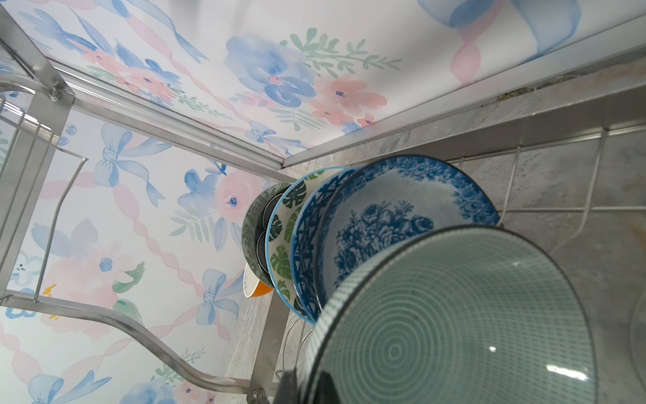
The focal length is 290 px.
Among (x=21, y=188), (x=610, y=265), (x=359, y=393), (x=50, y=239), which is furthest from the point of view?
(x=50, y=239)

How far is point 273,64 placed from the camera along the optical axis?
0.40 m

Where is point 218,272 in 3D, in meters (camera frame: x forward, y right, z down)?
(0.784, -0.293, 0.184)

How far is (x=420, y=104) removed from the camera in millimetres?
375

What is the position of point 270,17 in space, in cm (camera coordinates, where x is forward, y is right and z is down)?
(31.7, -5.7, -18.1)

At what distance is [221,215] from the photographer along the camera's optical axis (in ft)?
2.60

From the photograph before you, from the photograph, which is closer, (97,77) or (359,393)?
(359,393)

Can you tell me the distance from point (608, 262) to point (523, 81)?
0.507 ft

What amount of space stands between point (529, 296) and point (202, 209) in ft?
2.53

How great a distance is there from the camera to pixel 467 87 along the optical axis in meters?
0.31

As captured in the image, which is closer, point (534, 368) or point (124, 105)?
point (534, 368)

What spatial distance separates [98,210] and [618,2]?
85.9 cm

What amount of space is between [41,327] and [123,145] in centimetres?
42.2

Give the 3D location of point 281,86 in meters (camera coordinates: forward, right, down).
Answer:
(0.444, -0.064, -0.161)

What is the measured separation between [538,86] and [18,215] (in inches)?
18.70

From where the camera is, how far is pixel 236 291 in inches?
31.76

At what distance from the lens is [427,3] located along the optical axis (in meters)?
0.25

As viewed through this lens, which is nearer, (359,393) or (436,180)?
(359,393)

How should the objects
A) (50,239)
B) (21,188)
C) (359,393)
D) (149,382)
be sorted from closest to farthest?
1. (359,393)
2. (21,188)
3. (50,239)
4. (149,382)

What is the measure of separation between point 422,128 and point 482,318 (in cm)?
24.6

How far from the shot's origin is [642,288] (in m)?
0.15

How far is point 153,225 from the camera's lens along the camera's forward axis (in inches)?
28.03

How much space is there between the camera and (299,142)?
0.66 meters
